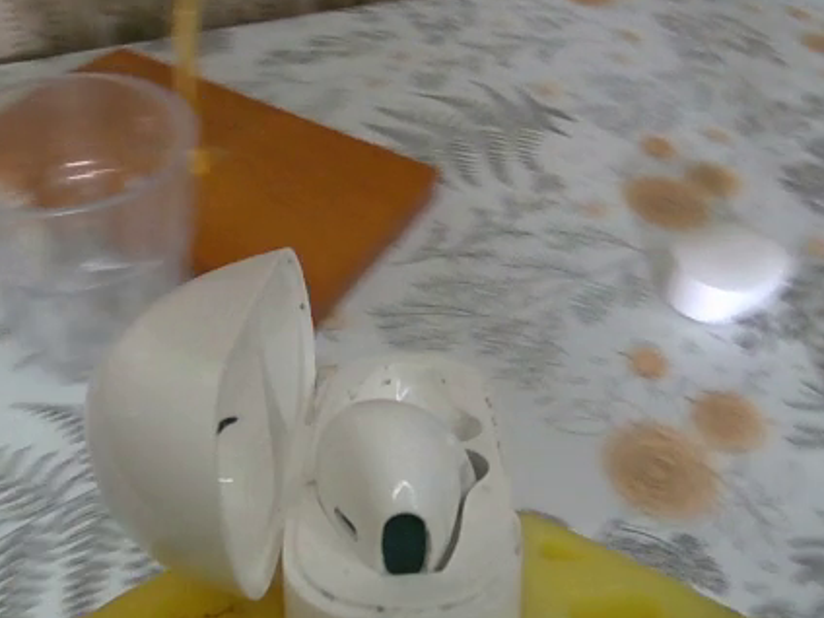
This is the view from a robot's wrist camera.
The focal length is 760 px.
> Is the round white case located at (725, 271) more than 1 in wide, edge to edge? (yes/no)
Yes.
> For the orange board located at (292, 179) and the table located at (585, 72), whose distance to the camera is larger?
The table.
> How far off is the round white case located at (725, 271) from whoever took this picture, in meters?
Roughly 0.327 m.
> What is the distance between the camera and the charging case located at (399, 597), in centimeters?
Roughly 5.6 cm.
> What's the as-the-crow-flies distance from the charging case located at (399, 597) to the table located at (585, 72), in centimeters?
Roughly 49.4 cm.
